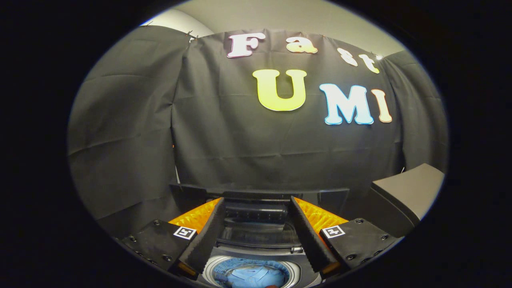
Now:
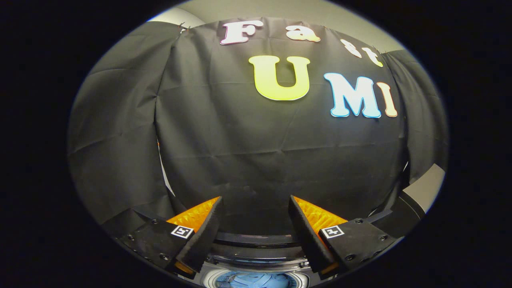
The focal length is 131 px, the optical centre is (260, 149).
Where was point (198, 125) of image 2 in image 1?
[209, 131]
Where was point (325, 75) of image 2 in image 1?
[321, 86]
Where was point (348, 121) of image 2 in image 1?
[341, 128]
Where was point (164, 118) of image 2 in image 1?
[179, 124]
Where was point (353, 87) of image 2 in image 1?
[347, 96]
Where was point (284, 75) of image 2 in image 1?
[283, 87]
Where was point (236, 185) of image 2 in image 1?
[240, 183]
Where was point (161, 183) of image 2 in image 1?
[174, 180]
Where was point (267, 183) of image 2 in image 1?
[268, 183]
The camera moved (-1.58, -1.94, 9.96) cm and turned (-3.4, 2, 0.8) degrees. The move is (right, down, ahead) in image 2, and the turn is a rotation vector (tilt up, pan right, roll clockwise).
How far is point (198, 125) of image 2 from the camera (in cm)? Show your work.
In image 1: (209, 131)
Lens distortion: too large to triangulate
Depth by eye ≈ 54.3 cm
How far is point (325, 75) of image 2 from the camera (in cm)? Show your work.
In image 1: (321, 86)
Lens distortion: too large to triangulate
Depth by eye ≈ 54.8 cm
